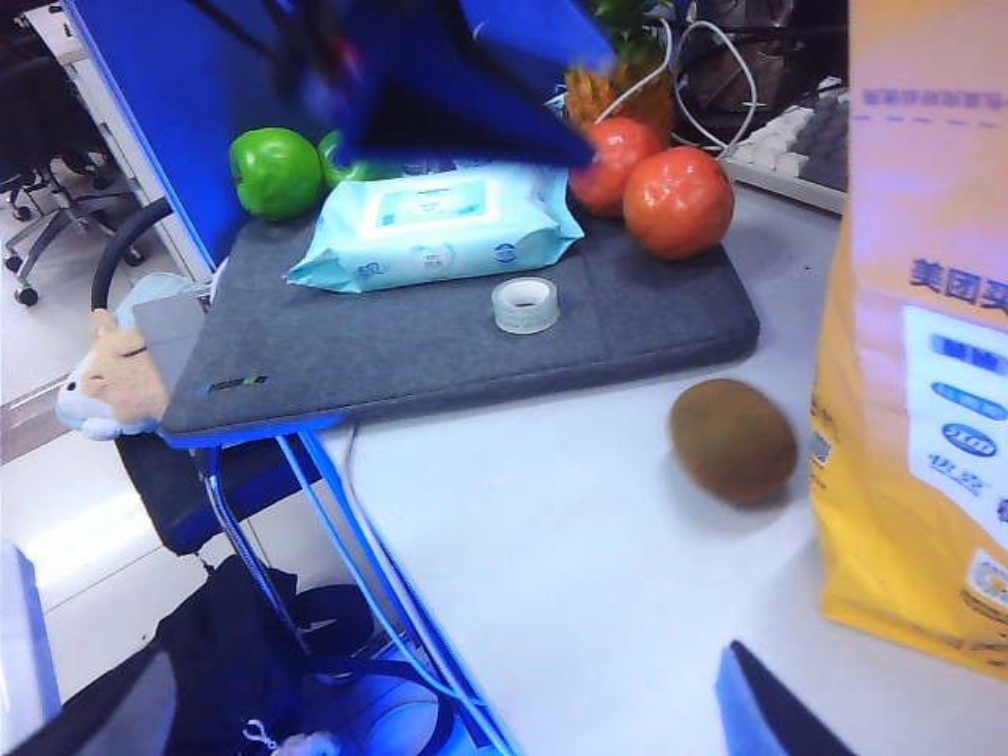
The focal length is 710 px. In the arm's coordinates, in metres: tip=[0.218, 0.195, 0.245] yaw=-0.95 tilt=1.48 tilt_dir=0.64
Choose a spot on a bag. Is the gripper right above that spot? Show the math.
Bag: at (930, 363)
Spot straight below the gripper: below the picture
Gap right in the picture ~ 0.115 m
Gap up in the picture ~ 0.113 m
Picture right, in the arm's axes = (cos(yaw), sin(yaw)) = (cos(-0.95), sin(-0.95)) = (0.582, -0.813)
Picture up, in the arm's axes = (-sin(yaw), cos(yaw)) = (0.813, 0.582)
Move = gap right * picture right + gap up * picture up = 0.115 * (0.582, -0.813) + 0.113 * (0.813, 0.582) = (0.159, -0.028) m
New position = tip + move = (0.218, 0.195) + (0.159, -0.028) = (0.377, 0.167) m
Length of the move = sqrt(0.159**2 + (-0.028)**2) = 0.161 m
Lined up (within 0.02 m)? 0.161 >= 0.02, so no
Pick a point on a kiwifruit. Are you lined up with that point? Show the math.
Kiwifruit: at (733, 443)
Spot straight below the gripper: below the picture
Gap right in the picture ~ 0.086 m
Gap up in the picture ~ 0.226 m
Picture right, in the arm's axes = (cos(yaw), sin(yaw)) = (cos(-0.95), sin(-0.95)) = (0.582, -0.813)
Picture up, in the arm's axes = (-sin(yaw), cos(yaw)) = (0.813, 0.582)
Move = gap right * picture right + gap up * picture up = 0.086 * (0.582, -0.813) + 0.226 * (0.813, 0.582) = (0.234, 0.062) m
New position = tip + move = (0.218, 0.195) + (0.234, 0.062) = (0.452, 0.257) m
Length of the move = sqrt(0.234**2 + 0.062**2) = 0.242 m
Lined up (within 0.02 m)? 0.242 >= 0.02, so no
